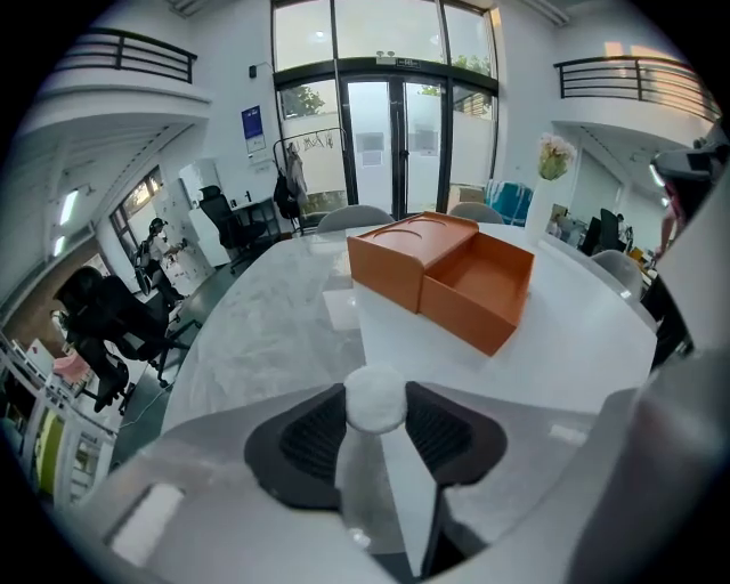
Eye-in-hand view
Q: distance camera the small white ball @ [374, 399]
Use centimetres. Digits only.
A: 7.7
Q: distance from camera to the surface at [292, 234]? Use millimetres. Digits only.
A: 2501
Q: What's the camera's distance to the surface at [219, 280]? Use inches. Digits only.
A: 75.2
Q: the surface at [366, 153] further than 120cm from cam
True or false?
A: True.
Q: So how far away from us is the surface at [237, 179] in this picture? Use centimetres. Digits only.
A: 184.0
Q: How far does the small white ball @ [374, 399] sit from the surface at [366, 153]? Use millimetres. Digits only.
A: 2948
